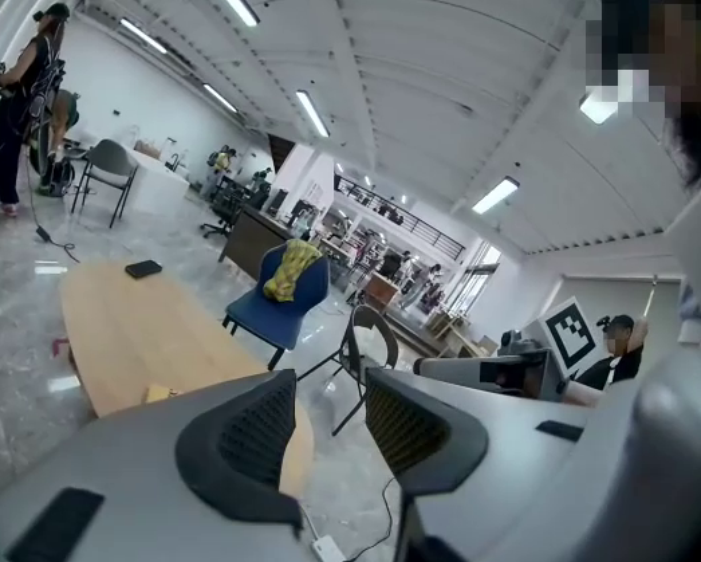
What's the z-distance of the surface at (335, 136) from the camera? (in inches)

about 139.6 inches

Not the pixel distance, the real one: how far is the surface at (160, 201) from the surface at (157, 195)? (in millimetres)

about 112 millimetres

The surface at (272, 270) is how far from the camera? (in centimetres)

about 111.3 centimetres

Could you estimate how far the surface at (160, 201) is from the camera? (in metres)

about 1.838 metres

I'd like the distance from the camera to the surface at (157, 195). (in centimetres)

about 174.9 centimetres

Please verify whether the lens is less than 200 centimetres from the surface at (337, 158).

no

